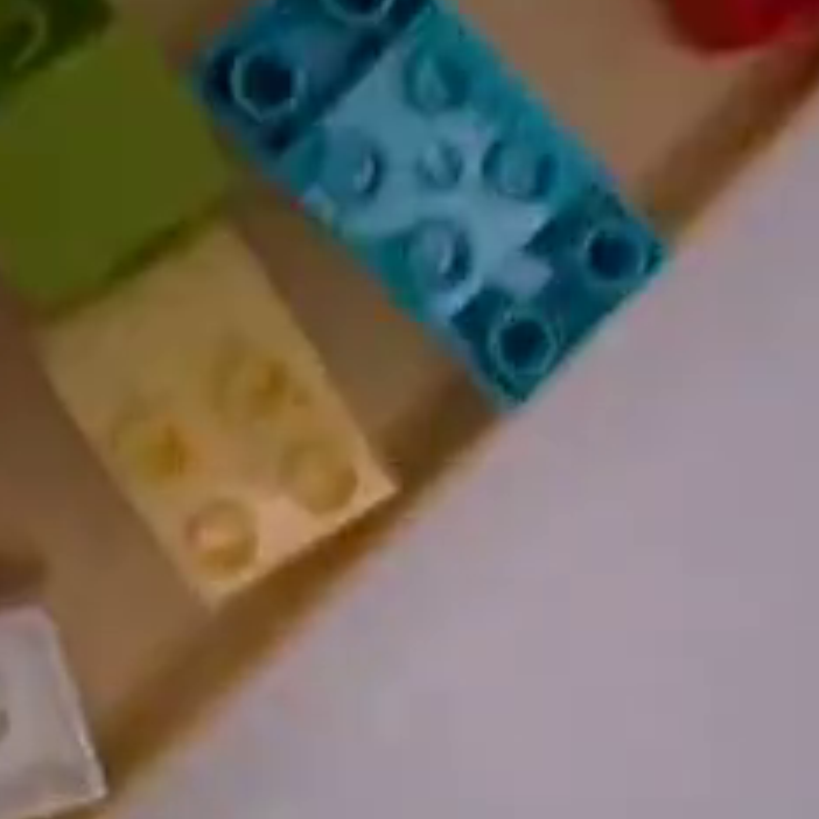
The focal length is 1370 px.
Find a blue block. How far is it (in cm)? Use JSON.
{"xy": [432, 159], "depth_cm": 17.8}
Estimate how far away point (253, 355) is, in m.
0.183
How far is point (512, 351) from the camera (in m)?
0.187
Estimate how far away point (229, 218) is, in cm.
19.3
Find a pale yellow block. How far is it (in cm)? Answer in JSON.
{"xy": [215, 411], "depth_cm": 18.5}
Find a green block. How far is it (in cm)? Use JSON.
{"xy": [64, 145], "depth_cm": 16.7}
